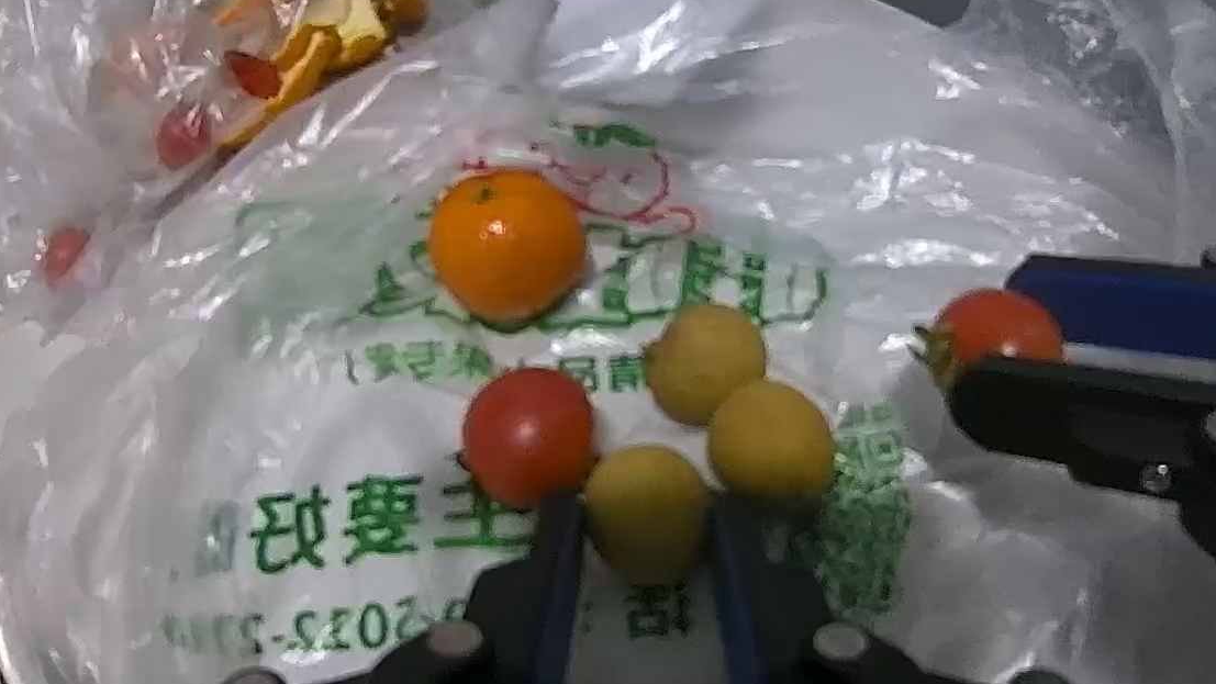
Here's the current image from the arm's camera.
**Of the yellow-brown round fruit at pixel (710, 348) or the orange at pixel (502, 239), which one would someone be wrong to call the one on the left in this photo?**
The yellow-brown round fruit

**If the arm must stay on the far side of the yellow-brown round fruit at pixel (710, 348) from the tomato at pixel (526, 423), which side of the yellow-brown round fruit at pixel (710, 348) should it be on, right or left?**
Right

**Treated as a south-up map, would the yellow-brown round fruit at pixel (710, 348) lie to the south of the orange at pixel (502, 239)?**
No

